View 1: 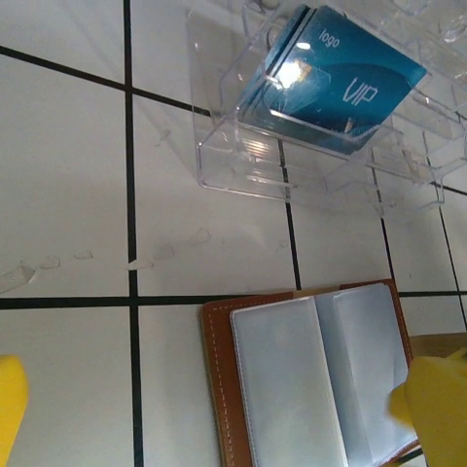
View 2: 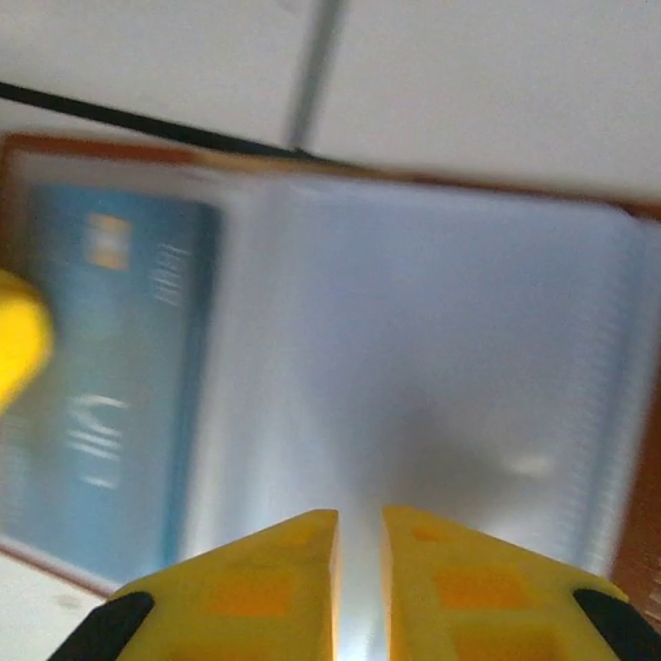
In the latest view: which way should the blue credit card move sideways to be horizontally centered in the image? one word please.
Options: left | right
right
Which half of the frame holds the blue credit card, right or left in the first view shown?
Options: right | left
right
